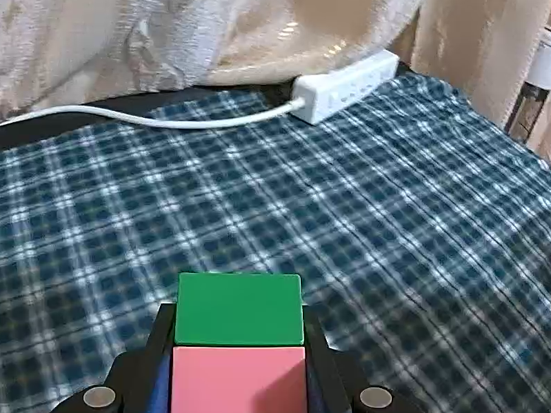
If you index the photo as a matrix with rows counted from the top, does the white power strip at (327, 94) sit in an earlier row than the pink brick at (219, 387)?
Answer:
Yes.
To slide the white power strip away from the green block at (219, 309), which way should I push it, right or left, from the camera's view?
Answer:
Right.
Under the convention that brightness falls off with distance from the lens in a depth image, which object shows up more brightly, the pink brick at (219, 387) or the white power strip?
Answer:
The pink brick.
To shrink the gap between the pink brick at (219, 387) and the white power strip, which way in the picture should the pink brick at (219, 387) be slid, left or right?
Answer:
Right.
